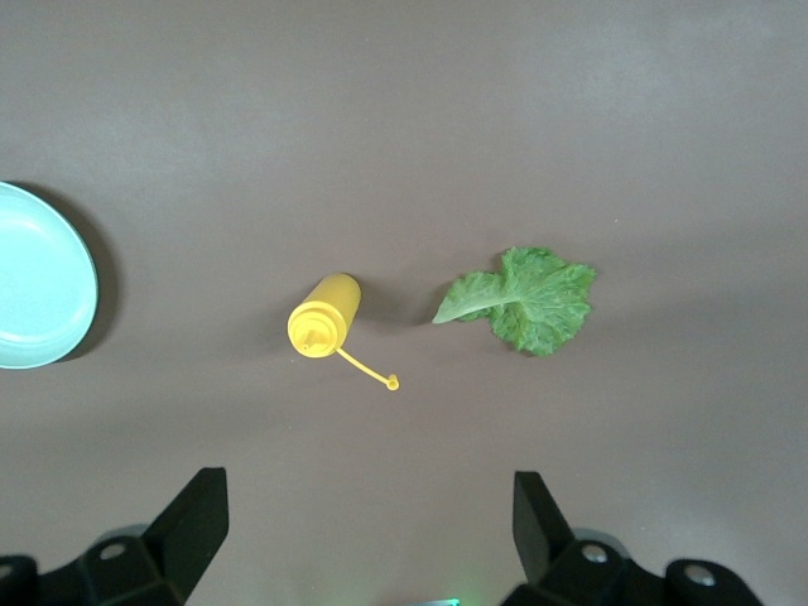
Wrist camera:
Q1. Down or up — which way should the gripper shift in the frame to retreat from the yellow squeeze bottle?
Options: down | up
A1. down

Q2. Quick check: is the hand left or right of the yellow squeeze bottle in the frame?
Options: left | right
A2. right

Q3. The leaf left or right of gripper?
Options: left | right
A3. right

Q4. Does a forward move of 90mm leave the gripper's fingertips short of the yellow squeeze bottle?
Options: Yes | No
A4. Yes

